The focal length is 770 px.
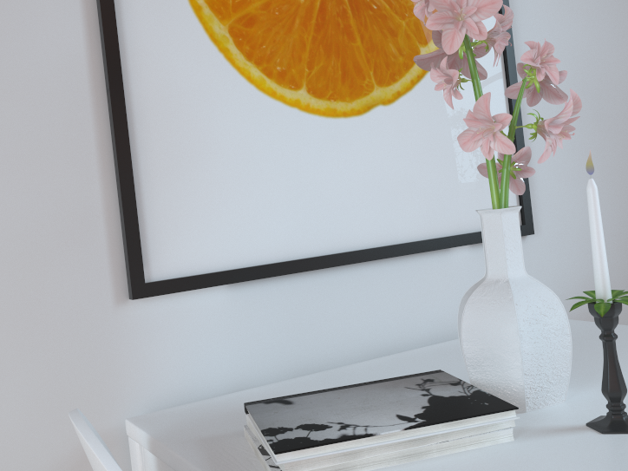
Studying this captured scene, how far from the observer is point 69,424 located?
1.08 m

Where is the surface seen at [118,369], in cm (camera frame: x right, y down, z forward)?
(-28, 19, 111)

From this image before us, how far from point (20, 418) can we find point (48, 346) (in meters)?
0.10

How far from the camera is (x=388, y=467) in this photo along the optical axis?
2.58 ft

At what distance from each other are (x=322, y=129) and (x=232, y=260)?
269 mm

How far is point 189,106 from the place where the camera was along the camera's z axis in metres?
1.16

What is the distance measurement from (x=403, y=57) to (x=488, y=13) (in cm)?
45

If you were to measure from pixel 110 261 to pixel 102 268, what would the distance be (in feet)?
0.05

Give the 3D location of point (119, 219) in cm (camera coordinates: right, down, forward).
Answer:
(-28, -2, 112)

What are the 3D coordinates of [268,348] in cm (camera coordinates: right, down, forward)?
(-7, 18, 123)

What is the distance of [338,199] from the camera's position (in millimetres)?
1288

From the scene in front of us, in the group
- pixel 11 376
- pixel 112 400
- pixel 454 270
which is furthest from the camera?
pixel 454 270

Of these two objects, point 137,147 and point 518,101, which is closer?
point 518,101

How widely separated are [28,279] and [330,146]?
0.52 meters

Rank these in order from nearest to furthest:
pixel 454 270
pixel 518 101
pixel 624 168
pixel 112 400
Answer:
pixel 518 101
pixel 112 400
pixel 454 270
pixel 624 168

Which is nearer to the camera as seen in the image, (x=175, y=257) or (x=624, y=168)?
(x=175, y=257)

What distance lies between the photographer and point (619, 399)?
2.70 ft

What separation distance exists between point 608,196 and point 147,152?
1.01m

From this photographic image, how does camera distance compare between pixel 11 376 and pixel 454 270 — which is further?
pixel 454 270

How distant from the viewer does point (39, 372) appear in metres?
1.06

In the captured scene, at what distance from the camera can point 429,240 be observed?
1.37 metres

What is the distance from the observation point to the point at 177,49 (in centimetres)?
115

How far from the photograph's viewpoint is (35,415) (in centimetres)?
106
